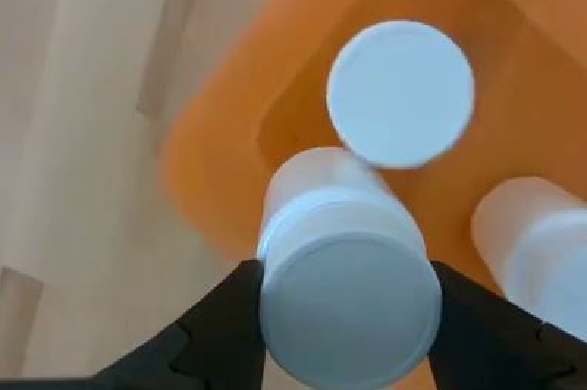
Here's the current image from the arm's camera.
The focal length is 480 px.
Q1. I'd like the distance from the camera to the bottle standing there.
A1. Its depth is about 4.6 inches.

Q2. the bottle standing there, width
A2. Around 1.4 inches across.

